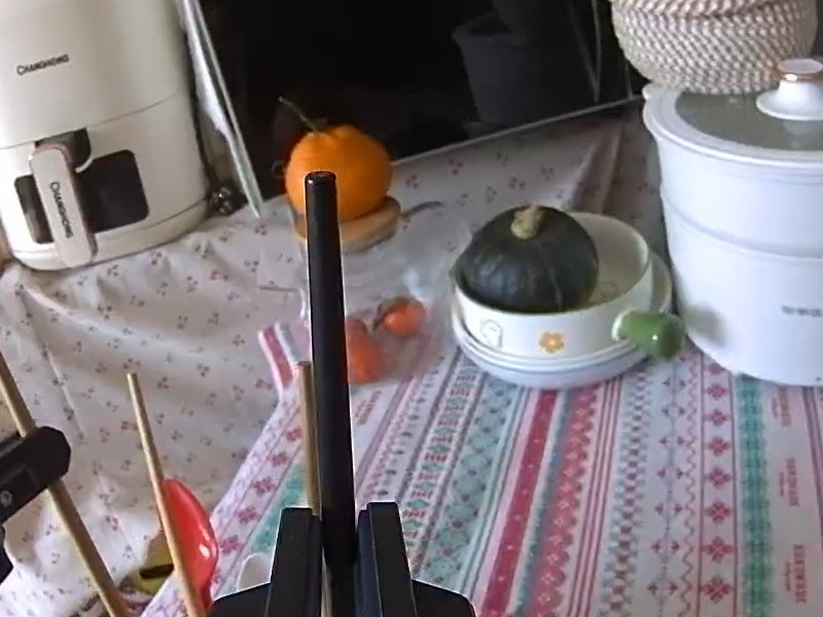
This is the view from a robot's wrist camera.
### In this image, is the dark squash narrower than 0.2 meters? True or false?
true

### The basket vs the dark squash, which is nearer the lens?
the basket

